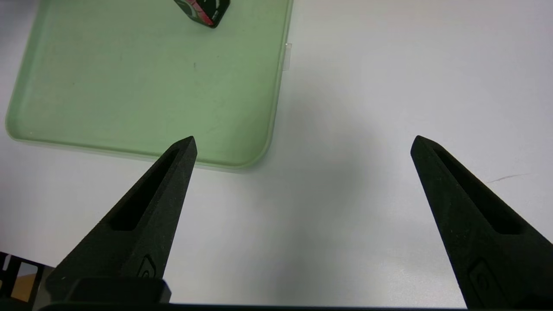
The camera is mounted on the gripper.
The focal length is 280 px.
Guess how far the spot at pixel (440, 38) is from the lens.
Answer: 10.1 inches
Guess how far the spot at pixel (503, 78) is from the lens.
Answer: 9.3 inches
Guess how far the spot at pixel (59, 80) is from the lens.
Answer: 14.9 inches
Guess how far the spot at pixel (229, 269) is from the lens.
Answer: 10.7 inches
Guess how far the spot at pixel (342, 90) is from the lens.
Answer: 10.7 inches
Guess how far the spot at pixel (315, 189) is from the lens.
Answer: 10.4 inches
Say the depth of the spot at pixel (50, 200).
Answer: 13.8 inches
